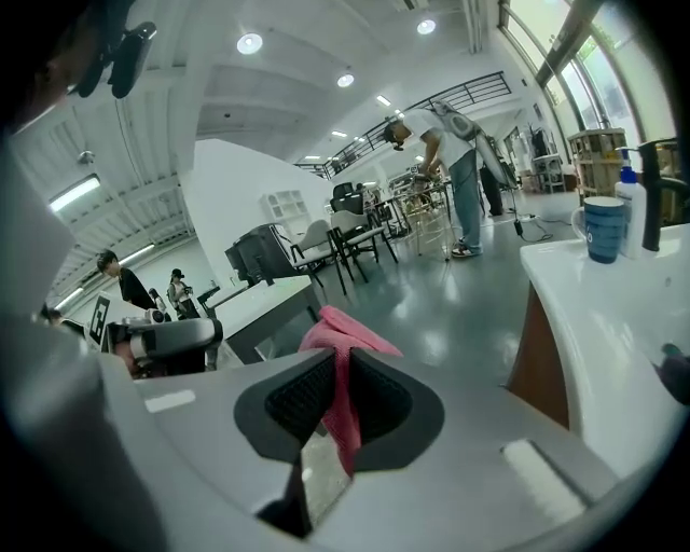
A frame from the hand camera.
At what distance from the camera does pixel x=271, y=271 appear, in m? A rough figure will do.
2.1m.

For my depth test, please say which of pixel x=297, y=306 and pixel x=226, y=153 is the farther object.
Pixel x=226, y=153.

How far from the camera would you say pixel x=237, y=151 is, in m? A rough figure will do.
2.8m.

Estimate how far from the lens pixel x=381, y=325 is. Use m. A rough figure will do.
1.0m.

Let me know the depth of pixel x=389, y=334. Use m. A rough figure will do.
0.9m.

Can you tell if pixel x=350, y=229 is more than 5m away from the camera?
No.

